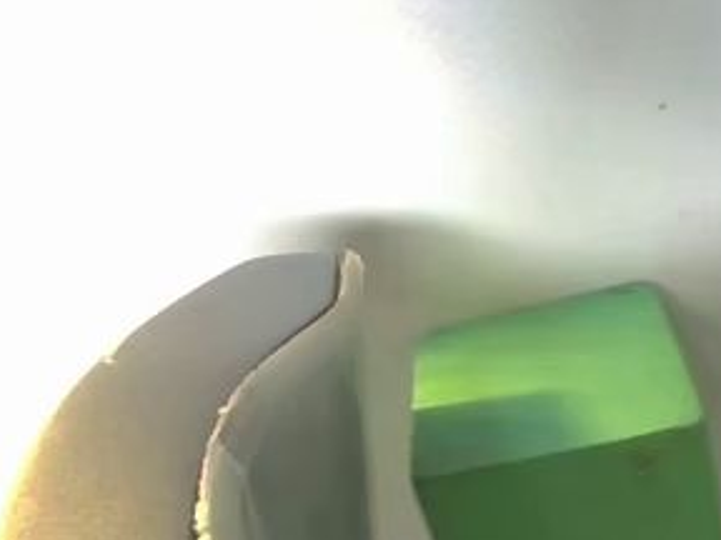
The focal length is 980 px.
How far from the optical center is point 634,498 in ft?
0.386

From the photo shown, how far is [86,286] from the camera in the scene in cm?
16.6

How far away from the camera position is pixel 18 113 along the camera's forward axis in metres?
0.153

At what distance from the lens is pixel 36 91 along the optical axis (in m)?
0.151

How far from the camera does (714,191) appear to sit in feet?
0.478

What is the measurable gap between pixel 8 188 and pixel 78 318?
0.082 ft

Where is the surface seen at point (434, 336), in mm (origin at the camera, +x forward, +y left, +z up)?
(155, -12, -11)

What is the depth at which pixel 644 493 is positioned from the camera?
0.385 feet

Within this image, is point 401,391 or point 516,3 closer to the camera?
point 516,3

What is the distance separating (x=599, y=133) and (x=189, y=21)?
0.061 meters

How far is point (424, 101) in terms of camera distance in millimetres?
146

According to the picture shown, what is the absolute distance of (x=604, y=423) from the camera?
11.8 cm

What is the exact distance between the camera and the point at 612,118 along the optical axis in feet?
0.467

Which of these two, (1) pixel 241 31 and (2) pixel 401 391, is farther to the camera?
(2) pixel 401 391

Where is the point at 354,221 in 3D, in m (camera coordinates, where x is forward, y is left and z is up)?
(0.156, 0.001, 0.007)

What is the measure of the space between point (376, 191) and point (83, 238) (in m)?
0.049

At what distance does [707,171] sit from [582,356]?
3.5cm

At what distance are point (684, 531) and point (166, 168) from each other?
0.305 ft

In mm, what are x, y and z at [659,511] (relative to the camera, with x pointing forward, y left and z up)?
(118, -37, -30)

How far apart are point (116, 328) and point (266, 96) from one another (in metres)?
0.050
